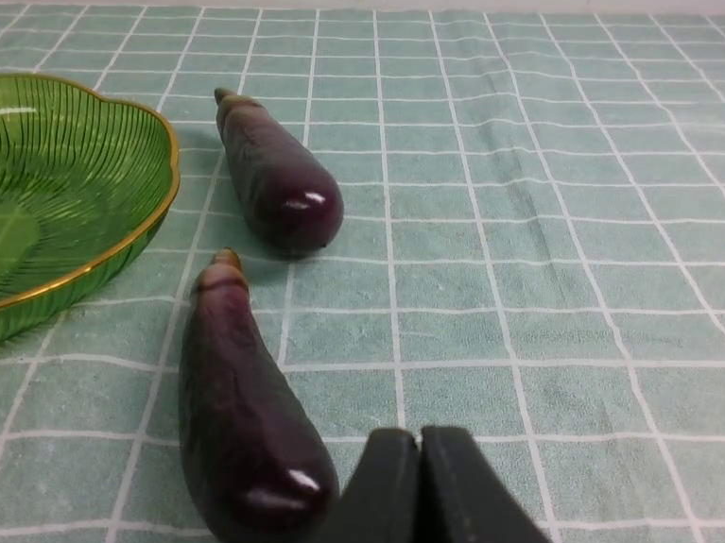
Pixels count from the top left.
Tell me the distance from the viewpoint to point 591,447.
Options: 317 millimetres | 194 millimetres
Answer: 317 millimetres
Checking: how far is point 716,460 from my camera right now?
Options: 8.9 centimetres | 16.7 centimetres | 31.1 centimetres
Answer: 31.1 centimetres
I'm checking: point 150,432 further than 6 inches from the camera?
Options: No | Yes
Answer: Yes
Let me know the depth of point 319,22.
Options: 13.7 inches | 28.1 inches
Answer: 28.1 inches
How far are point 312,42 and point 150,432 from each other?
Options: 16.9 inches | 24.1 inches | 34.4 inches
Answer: 16.9 inches
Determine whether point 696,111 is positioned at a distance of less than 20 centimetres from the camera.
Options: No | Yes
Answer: No
